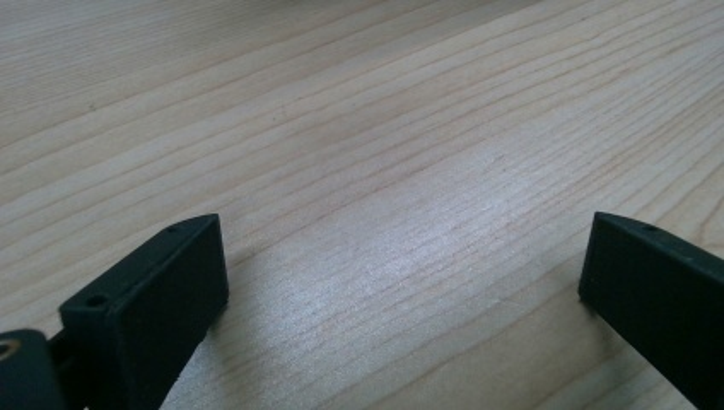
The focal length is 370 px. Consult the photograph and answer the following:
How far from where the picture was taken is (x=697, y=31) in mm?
158

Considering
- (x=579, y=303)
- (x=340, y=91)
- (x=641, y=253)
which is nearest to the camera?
(x=641, y=253)

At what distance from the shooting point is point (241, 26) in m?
0.151

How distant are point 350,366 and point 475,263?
0.046m

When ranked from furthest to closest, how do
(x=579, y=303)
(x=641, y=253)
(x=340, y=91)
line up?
(x=340, y=91) → (x=579, y=303) → (x=641, y=253)

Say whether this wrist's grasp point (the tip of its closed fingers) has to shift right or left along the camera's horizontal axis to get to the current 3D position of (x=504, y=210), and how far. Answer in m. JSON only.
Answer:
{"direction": "right", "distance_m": 0.036}

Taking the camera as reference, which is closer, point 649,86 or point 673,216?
point 673,216

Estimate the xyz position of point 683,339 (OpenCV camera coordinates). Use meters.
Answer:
(0.057, 0.024, 0.065)

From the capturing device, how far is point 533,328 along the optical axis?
3.99 inches

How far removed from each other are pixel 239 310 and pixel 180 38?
0.113 metres

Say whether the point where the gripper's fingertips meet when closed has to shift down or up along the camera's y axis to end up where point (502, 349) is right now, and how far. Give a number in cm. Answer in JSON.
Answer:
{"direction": "down", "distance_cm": 3.1}

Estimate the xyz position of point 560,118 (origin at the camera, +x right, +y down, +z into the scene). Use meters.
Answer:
(0.072, -0.031, 0.133)

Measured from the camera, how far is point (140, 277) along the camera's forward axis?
6.1cm

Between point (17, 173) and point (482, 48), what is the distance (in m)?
0.172

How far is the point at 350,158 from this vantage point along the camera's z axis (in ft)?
0.402

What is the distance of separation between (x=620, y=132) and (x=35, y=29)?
229mm

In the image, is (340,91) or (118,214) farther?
(340,91)

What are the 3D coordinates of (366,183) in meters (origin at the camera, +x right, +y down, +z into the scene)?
(0.001, -0.007, 0.119)

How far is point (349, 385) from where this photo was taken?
9.4 centimetres

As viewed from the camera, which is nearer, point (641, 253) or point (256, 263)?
point (641, 253)

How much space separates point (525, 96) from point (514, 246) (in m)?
0.061

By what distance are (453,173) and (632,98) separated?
3.10 inches

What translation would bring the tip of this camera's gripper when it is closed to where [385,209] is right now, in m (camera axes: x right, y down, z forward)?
(-0.002, -0.006, 0.003)

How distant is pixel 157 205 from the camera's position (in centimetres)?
11.4

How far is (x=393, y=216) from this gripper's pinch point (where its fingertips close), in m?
0.005

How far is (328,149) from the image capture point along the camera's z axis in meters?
0.124

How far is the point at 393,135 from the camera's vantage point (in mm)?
127
